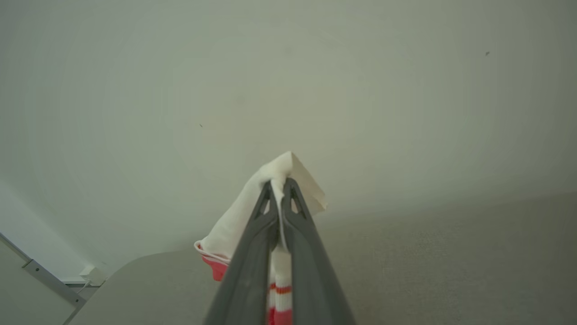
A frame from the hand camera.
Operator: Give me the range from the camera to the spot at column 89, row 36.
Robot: ~48.3 centimeters
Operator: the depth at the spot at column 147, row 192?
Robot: ~68.9 centimeters
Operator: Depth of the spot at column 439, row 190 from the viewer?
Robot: ~47.1 centimeters
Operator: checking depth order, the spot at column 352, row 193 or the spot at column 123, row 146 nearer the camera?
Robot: the spot at column 352, row 193
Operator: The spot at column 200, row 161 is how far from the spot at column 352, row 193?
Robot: ~39.9 centimeters
